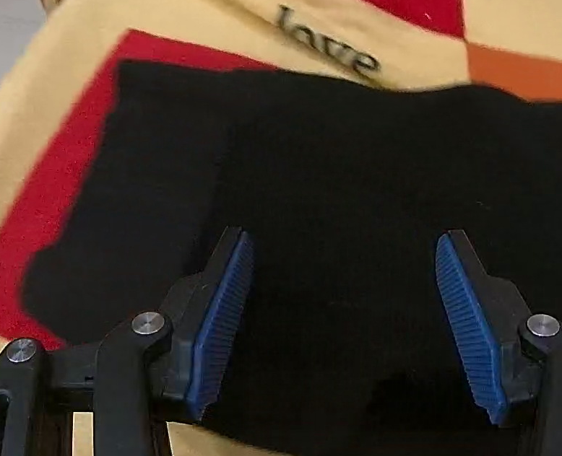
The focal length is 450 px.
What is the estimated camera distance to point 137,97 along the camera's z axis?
160 mm

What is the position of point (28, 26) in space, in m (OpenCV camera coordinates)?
(-0.617, -0.431, 0.851)

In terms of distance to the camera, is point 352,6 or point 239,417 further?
point 352,6

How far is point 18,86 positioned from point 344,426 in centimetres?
19.8

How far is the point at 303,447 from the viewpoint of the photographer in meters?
0.135

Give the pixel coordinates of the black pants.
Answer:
(420, 183)

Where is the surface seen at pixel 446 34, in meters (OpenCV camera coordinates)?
(0.089, -0.104, 0.213)

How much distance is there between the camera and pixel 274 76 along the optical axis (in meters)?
0.163

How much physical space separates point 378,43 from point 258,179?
4.13 inches

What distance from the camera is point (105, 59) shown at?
0.190 metres

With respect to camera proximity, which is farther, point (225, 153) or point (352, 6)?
point (352, 6)

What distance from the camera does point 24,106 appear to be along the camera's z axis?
175 mm

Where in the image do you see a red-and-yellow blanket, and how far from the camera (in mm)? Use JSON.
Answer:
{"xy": [529, 9], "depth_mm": 213}

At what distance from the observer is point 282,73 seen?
0.537 feet

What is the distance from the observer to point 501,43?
214 millimetres

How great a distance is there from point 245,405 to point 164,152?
9.1 centimetres

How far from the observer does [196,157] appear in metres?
0.152

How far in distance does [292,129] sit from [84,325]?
0.101 metres

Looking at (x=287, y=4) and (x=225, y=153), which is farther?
(x=287, y=4)
